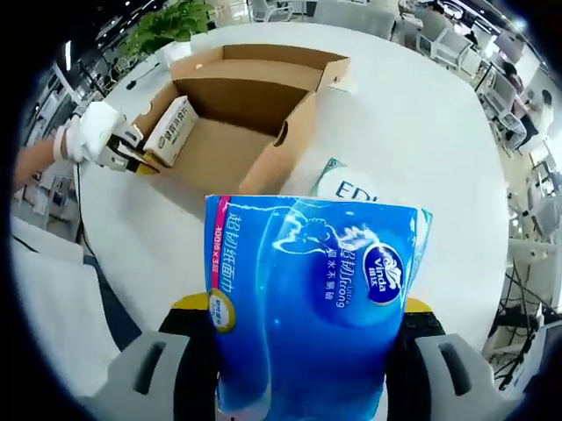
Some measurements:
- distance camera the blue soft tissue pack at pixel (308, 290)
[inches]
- 2.4 in
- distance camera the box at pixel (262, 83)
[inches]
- 7.8 in
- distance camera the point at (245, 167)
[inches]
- 10.0 in
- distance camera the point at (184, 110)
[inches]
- 9.7 in
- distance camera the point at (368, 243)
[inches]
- 2.5 in
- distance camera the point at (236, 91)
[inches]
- 8.8 in
